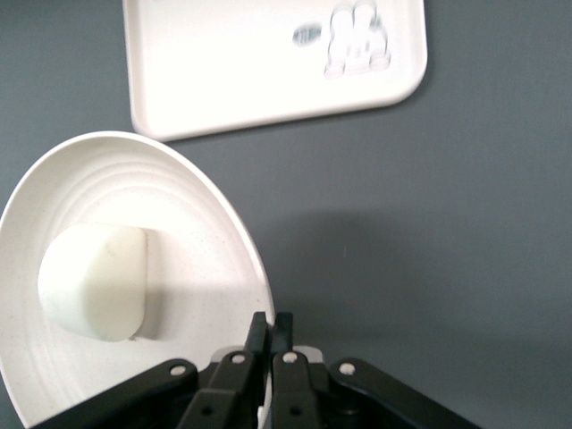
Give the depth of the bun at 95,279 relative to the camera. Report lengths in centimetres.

The distance between the camera and the bun at 95,279 comes out to 15.5 cm.

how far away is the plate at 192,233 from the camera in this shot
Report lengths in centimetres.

In this image, the depth of the plate at 192,233 is roughly 17.4 cm.

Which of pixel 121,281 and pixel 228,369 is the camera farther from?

Seen from the camera, of pixel 121,281 and pixel 228,369 the further one is pixel 121,281.

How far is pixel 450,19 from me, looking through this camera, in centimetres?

From the lens, pixel 450,19 is about 28.0 cm away.

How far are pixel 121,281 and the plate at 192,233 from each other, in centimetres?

Going straight from pixel 121,281 to the plate at 192,233 covers 4.1 cm.

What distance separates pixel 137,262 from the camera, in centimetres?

The scene depth at pixel 137,262 is 17.6 cm.

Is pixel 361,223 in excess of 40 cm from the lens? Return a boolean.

False

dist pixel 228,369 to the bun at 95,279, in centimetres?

The bun at 95,279 lies at a distance from pixel 228,369 of about 8.2 cm.

